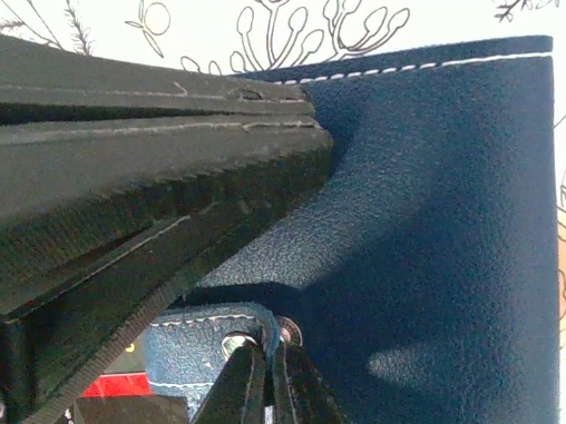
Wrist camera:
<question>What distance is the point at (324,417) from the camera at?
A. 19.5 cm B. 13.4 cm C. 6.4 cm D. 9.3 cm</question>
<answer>C</answer>
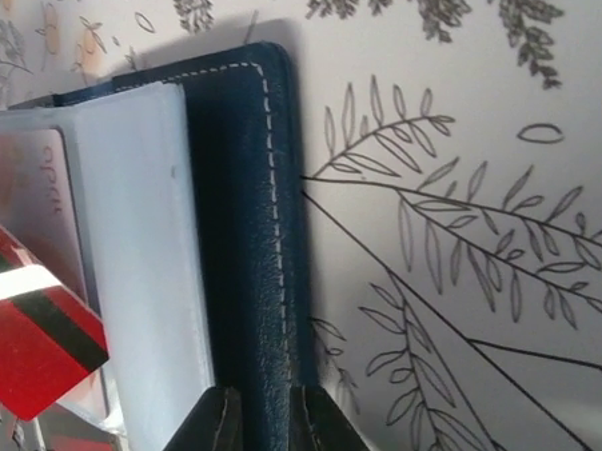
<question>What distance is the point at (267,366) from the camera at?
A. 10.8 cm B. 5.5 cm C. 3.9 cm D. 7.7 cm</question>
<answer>A</answer>
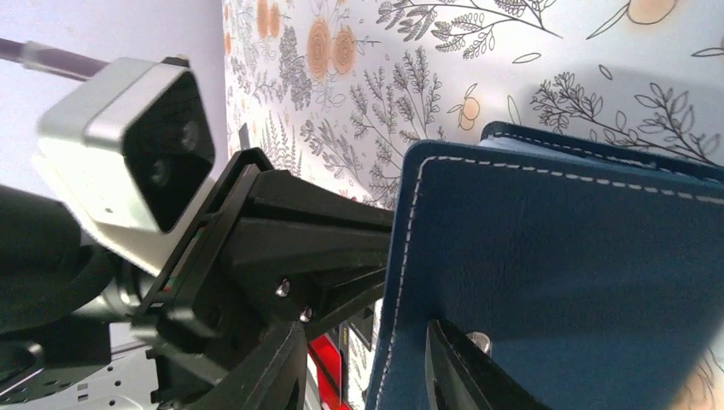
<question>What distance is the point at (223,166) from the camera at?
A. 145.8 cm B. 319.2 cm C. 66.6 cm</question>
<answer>C</answer>
